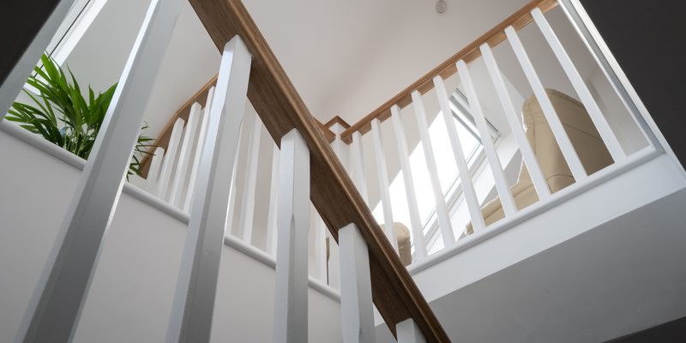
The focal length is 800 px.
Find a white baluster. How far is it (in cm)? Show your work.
Pixel: (460, 157)
Endpoints: (436, 76), (480, 229)
Size in pixels = √((480 - 436)² + (229 - 76)²) = 159 px
Real size ≈ 78.3 cm
Depth = focal length × real size / size in pixels = 800 × 78.3 / 159 = 394.0 cm
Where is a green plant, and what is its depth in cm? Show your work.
Pixel: (69, 112)
Endpoints: (24, 88), (142, 155)
Size in pixels = √((142 - 24)² + (155 - 88)²) = 136 px
Real size ≈ 64.5 cm
Depth = focal length × real size / size in pixels = 800 × 64.5 / 136 = 379.4 cm
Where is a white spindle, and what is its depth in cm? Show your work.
Pixel: (408, 183)
Endpoints: (394, 105), (422, 257)
Size in pixels = √((422 - 394)² + (257 - 105)²) = 155 px
Real size ≈ 80.2 cm
Depth = focal length × real size / size in pixels = 800 × 80.2 / 155 = 413.9 cm
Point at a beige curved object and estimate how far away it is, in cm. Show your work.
Pixel: (552, 151)
Endpoints: (470, 233), (585, 110)
Size in pixels = √((585 - 470)² + (233 - 110)²) = 168 px
Real size ≈ 96.8 cm
Depth = focal length × real size / size in pixels = 800 × 96.8 / 168 = 461.0 cm
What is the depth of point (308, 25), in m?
6.383
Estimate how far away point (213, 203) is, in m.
2.242
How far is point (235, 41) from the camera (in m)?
2.497
